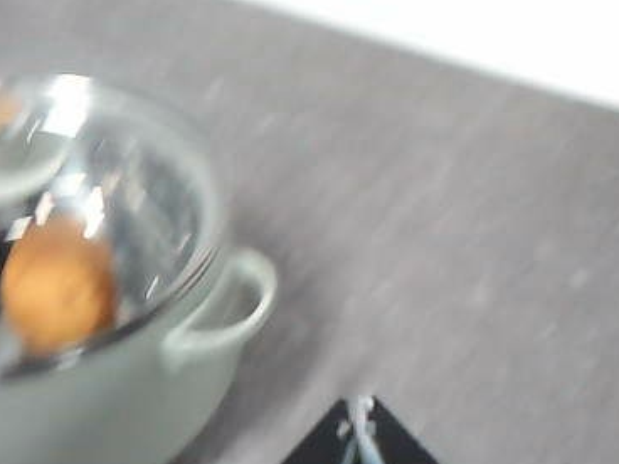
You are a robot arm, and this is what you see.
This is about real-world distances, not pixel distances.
The distance from the spot at (322, 63) to the spot at (473, 217) is 11.3 inches.
In this image, the depth of the spot at (291, 209) is roughly 25.4 inches.
The spot at (264, 94) lies at roughly 30.8 inches from the camera.
From where the picture was taken, the spot at (322, 63) is about 32.8 inches away.
The distance separating the spot at (382, 31) and the spot at (591, 333) is roughly 18.9 inches.
The z-distance from the camera to the spot at (473, 217) is 25.2 inches.
The camera is separated from the spot at (591, 333) by 21.3 inches.
From the lens, the spot at (382, 31) is about 35.0 inches away.
